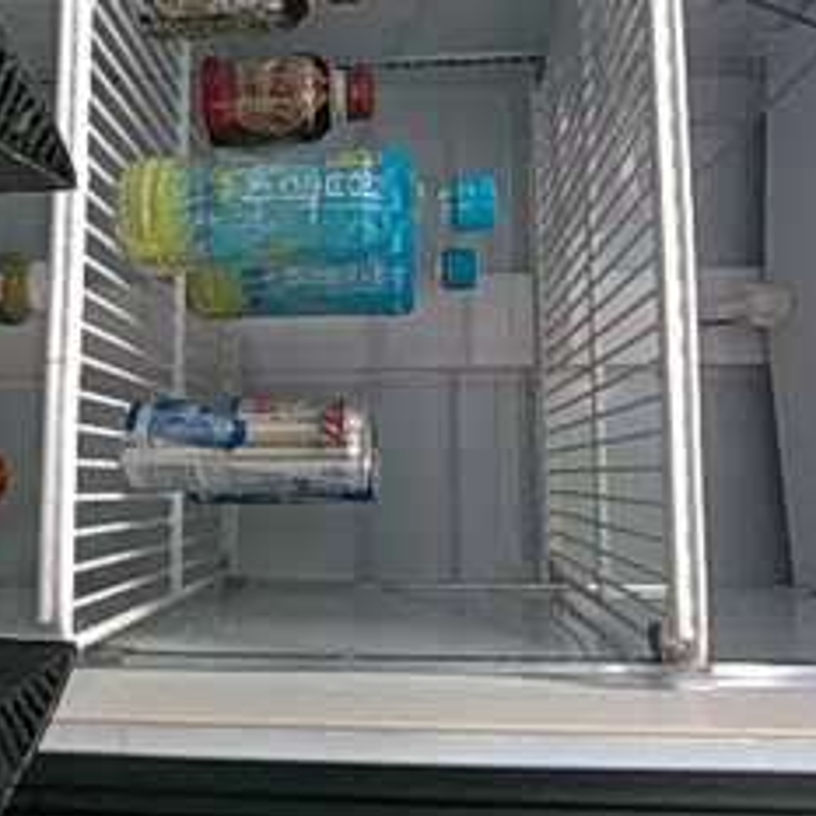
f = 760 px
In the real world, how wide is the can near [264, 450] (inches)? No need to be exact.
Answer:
My estimate is 2 in.
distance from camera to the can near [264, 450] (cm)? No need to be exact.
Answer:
It's roughly 41 cm from the lens.
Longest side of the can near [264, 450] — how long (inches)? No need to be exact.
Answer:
5 in end to end.
